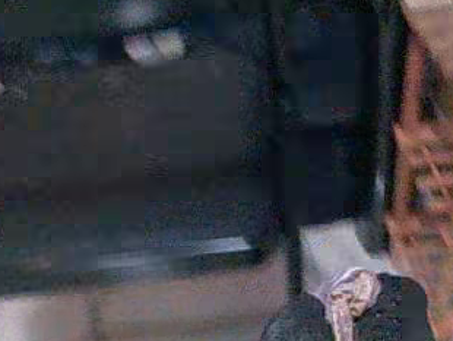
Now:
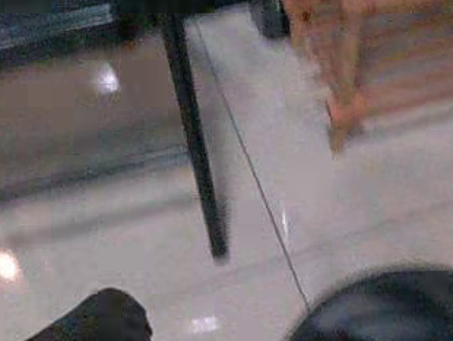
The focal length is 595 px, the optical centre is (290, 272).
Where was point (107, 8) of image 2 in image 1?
[246, 237]
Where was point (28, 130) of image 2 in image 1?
[148, 312]
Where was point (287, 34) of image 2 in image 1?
[387, 250]
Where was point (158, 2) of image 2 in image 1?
[286, 229]
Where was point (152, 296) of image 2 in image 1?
out of view
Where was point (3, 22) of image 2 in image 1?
[161, 240]
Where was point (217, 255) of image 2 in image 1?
out of view
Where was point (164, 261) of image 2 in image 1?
out of view
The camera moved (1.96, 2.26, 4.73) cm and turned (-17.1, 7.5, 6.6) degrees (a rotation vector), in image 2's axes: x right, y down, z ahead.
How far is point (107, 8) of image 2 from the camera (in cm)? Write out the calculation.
In image 1: (246, 237)
Lens distortion: small
Without the rotation = (246, 237) rotated by (17.1, -7.5, -6.6) degrees = (146, 58)
Disparity in y = 58 − 8 = 50 px
Pixels from centre = 58 − 272 = -214 px
Depth = (focal length × move down − pixels from centre × move ahead) / disparity = (595 × 2.26 − (-214) × 4.73) / 50 = (1344.7 − (-1012.22)) / 50 = 2356.92 / 50 = 47.1 cm
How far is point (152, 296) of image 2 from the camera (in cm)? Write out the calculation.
In image 1: out of view, so can't triangulate
Estimated depth ≈ 74.7 cm
